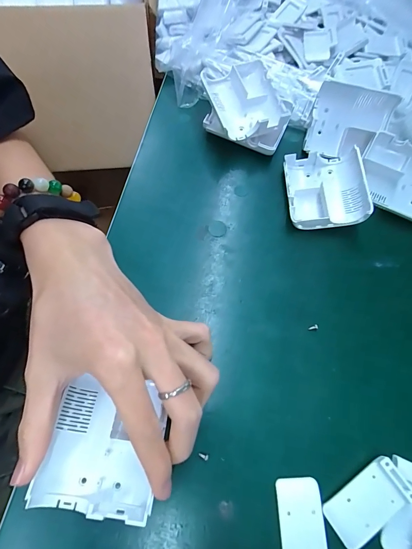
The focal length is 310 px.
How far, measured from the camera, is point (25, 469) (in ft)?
0.548

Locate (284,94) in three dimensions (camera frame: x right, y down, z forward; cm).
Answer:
(8.6, -19.6, 33.4)

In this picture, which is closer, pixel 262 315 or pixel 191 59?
pixel 262 315

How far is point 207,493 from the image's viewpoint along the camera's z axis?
0.200 metres

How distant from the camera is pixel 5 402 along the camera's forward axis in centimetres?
30.6

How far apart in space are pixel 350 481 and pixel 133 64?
466 millimetres

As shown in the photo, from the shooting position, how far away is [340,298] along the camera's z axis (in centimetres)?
26.3

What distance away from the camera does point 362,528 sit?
19.2 cm

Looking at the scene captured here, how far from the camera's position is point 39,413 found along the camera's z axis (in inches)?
6.79

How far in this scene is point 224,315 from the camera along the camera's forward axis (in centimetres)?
25.0

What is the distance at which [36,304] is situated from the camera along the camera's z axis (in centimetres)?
17.9

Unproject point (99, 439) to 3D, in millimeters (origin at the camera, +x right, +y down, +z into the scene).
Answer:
(-69, 106, 197)

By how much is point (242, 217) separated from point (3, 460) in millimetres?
306

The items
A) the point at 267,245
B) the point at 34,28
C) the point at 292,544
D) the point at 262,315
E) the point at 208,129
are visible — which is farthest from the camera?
the point at 34,28

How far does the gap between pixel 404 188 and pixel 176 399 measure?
30.2cm

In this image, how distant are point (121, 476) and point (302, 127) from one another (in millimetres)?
368

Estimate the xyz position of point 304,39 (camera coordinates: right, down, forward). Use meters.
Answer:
(0.121, -0.290, 0.379)

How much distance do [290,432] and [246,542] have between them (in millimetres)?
70

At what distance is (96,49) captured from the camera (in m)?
0.371

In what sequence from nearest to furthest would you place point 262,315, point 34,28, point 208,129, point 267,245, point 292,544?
point 292,544, point 262,315, point 267,245, point 208,129, point 34,28

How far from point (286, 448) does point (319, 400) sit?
42 mm

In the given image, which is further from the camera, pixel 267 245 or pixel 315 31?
pixel 315 31

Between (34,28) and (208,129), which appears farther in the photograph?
(34,28)
